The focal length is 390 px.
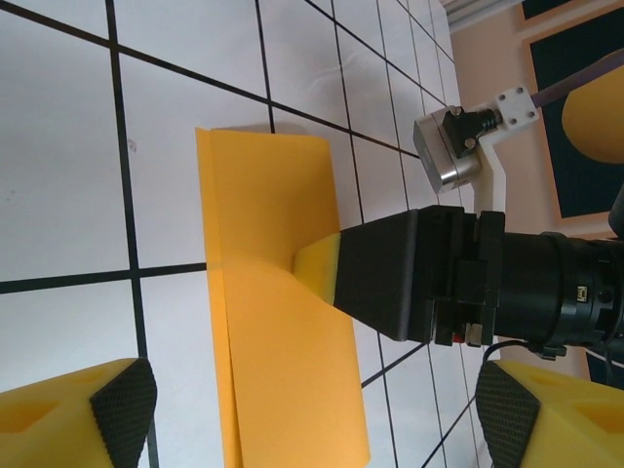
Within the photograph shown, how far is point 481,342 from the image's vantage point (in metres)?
0.167

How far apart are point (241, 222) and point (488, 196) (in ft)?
0.430

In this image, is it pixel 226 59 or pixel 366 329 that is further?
pixel 366 329

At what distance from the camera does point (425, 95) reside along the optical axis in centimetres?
50.8

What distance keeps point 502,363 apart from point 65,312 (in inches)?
5.57

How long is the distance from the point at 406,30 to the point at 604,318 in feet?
1.397

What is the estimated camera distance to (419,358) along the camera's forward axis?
0.374 m

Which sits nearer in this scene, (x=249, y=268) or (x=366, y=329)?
(x=249, y=268)

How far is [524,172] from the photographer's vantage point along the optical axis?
2.165ft

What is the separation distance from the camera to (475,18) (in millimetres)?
703

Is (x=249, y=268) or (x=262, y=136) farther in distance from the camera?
(x=262, y=136)

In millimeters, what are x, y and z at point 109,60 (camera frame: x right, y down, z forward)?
(-87, -76, 165)

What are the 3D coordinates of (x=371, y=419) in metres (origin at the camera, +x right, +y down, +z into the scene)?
(0.047, 0.139, 0.290)

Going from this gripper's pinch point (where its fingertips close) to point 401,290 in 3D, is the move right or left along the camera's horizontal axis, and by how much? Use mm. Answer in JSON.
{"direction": "right", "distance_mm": 38}

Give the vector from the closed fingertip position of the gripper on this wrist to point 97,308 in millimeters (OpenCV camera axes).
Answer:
(-83, -6, 53)

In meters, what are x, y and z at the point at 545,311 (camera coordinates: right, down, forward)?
(0.112, 0.036, 0.182)

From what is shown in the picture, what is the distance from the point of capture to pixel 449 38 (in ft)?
2.177

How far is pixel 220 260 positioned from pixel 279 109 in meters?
0.115

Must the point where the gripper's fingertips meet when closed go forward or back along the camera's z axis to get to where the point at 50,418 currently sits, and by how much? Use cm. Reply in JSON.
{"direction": "back", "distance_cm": 2.9}

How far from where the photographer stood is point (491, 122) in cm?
21.2

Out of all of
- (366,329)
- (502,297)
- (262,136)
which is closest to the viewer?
(502,297)

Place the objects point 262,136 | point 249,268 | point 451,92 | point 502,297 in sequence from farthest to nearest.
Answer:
1. point 451,92
2. point 262,136
3. point 249,268
4. point 502,297

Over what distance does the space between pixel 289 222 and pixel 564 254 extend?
14.6 centimetres

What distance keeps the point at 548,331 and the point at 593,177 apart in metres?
0.559

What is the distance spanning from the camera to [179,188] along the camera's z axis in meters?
0.185

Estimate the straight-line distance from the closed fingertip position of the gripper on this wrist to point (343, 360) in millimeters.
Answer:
169

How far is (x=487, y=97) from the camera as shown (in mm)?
692
